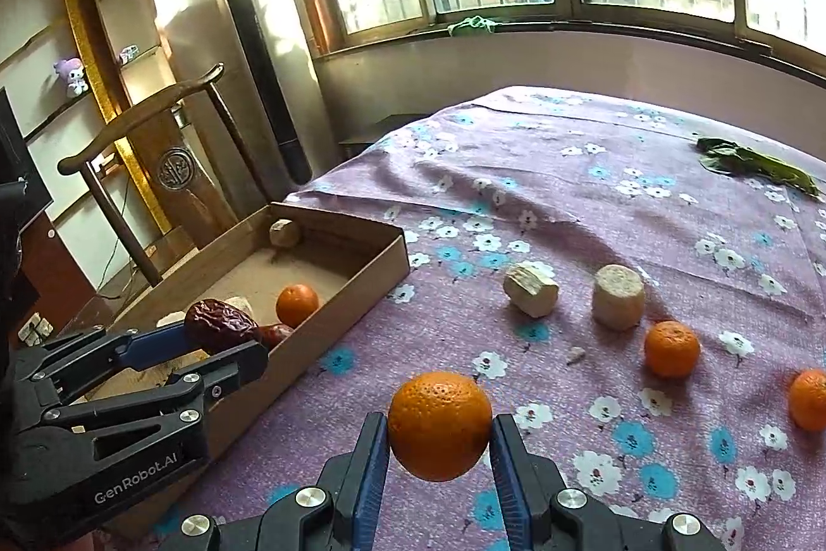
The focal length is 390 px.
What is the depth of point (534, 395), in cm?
21.5
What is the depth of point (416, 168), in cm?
45.9
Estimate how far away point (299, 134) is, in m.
1.713
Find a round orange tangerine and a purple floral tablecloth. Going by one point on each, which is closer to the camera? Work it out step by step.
Round orange tangerine: at (440, 426), depth ≈ 10.9 cm
Purple floral tablecloth: at (568, 241), depth ≈ 29.3 cm
Comparison: 10.9 < 29.3
Closer to the camera: round orange tangerine
